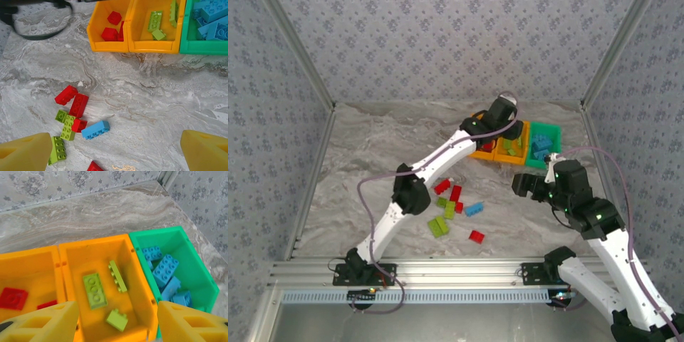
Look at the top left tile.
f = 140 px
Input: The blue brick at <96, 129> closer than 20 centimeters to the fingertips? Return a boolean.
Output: False
